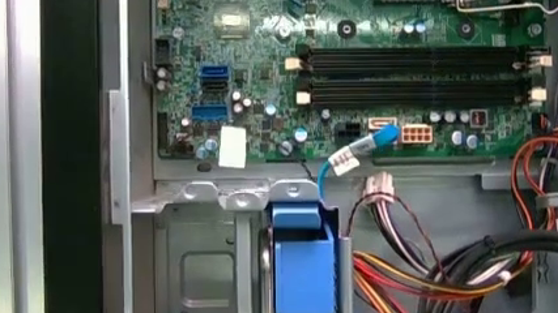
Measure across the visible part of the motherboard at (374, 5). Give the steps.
Actual size ≈ 21.8 cm
Edges: (156, 5), (503, 5)
Size in the image = 503 - 156 = 347 px
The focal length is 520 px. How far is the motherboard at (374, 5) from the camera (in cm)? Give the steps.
Depth = focal length × actual size / size in the image = 520 × 21.8 / 347 = 32.7 cm
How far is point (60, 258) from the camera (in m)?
0.166
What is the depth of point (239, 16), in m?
0.325
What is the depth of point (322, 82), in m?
0.319
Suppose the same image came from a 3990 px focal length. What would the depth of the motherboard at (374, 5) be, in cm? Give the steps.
Depth = focal length × actual size / size in the image = 3990 × 21.8 / 347 = 250.7 cm
